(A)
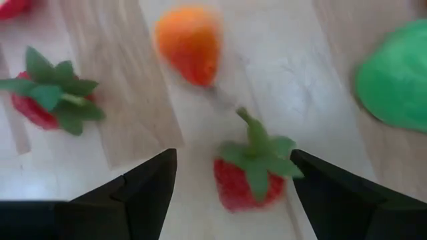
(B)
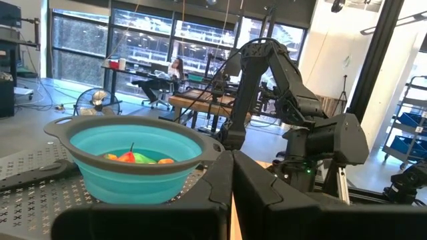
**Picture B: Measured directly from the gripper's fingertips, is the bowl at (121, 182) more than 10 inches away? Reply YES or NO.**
NO

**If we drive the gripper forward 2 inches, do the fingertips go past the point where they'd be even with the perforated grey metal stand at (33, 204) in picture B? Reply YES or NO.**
NO

